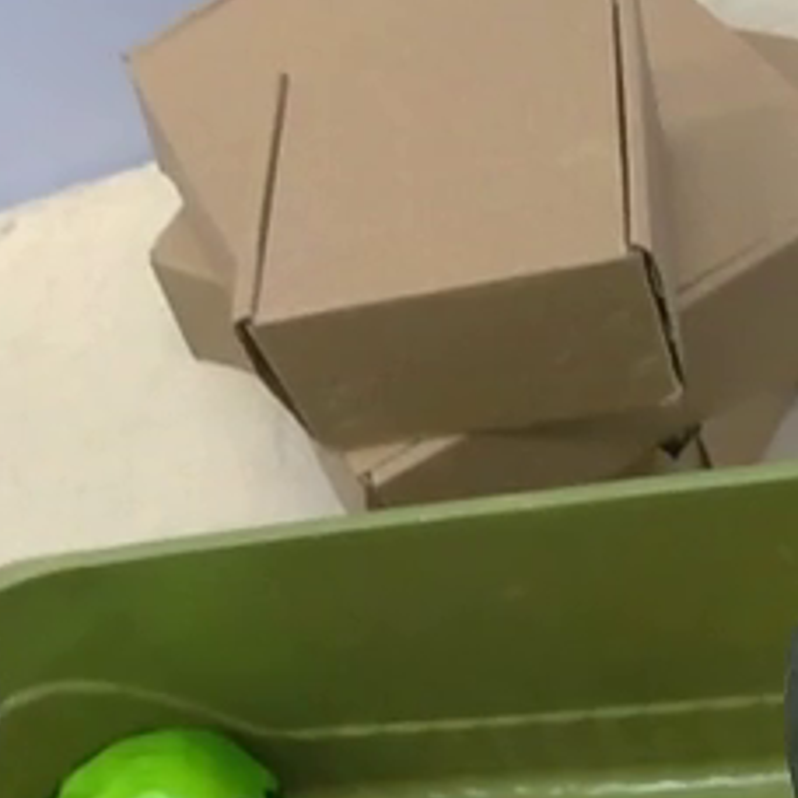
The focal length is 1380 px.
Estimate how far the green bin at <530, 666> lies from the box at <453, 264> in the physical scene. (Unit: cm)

11.8 cm

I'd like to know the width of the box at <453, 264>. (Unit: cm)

11.1 cm

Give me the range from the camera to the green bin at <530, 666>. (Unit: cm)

39.5 cm

